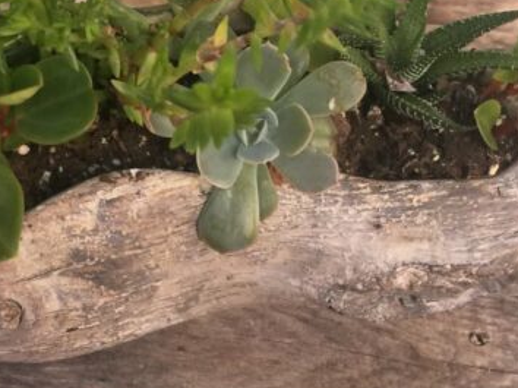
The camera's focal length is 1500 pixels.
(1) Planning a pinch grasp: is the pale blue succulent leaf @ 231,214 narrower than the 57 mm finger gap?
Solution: Yes
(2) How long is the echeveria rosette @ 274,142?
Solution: 88 mm
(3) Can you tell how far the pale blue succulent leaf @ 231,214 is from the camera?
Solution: 605 mm
